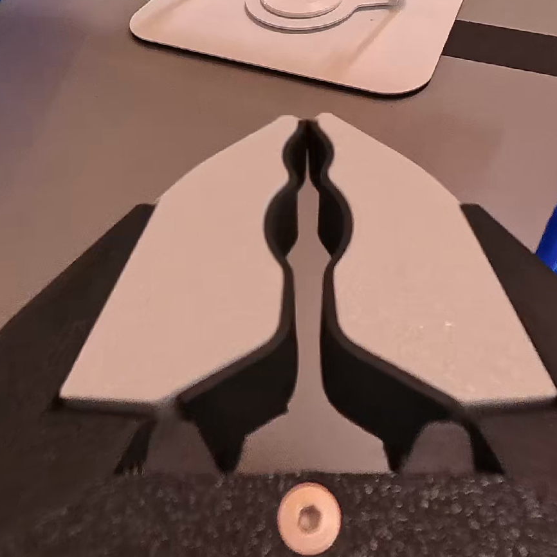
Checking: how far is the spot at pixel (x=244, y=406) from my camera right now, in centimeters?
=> 7.7
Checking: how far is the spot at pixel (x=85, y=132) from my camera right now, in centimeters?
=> 30.4
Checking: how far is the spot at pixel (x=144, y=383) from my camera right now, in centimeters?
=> 7.2
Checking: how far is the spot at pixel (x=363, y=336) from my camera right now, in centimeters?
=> 7.5
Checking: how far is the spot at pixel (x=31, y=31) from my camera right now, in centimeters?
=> 36.8
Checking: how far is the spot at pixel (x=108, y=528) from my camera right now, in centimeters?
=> 5.7
